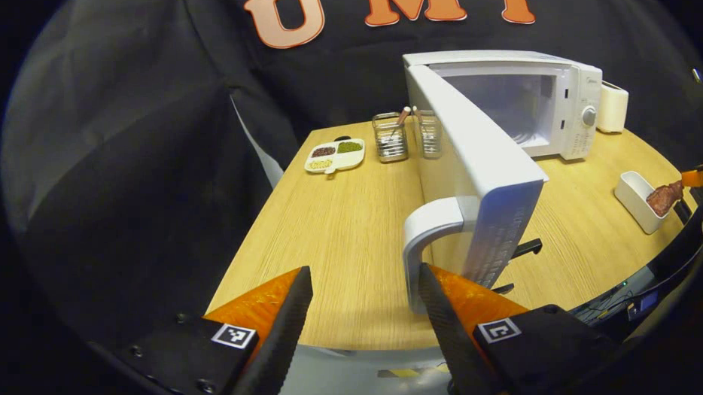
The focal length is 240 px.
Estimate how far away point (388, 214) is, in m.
0.42
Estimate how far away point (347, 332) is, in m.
0.23
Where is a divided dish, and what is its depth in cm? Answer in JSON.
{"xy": [336, 156], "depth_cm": 65.1}
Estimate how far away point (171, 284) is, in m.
0.49
